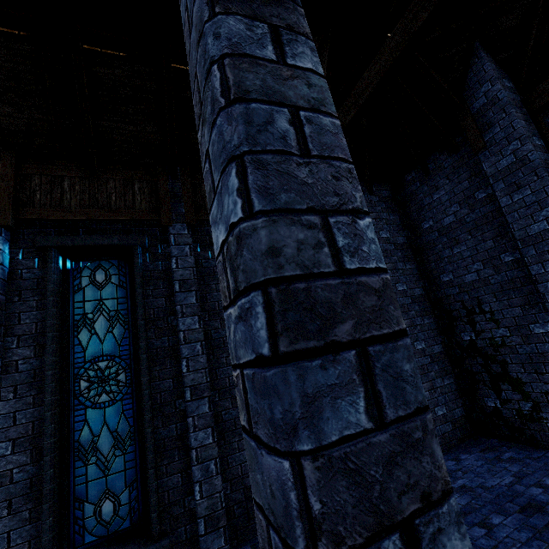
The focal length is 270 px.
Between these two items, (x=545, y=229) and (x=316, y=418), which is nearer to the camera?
(x=316, y=418)

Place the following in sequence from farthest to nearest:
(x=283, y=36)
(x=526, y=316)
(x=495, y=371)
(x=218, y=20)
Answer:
(x=495, y=371) → (x=526, y=316) → (x=283, y=36) → (x=218, y=20)

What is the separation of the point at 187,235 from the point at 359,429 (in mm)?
5483

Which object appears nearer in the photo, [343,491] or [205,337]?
[343,491]

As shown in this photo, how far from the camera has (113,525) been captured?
14.0 feet

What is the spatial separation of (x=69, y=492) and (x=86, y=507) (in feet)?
1.14

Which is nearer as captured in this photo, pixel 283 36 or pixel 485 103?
pixel 283 36

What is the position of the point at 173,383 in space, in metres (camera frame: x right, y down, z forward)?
(-1.82, 1.96, 4.97)

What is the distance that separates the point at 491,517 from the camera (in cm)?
408

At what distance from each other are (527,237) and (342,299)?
670 cm

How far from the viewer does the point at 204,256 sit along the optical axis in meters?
5.91

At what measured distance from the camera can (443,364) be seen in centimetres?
711

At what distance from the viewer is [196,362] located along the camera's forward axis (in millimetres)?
4961

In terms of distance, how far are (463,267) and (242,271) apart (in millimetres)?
7723

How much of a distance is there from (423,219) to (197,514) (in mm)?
8328

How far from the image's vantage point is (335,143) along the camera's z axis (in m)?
0.97

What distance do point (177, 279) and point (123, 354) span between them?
5.47ft

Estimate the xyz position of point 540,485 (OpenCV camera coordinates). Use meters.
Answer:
(4.41, 3.50, 4.55)

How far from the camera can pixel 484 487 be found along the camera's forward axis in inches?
189

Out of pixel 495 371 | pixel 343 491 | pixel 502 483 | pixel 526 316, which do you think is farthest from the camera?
pixel 495 371

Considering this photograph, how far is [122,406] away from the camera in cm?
479

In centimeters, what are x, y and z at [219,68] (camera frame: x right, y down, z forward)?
(-19, -71, 94)

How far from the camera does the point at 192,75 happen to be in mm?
1262
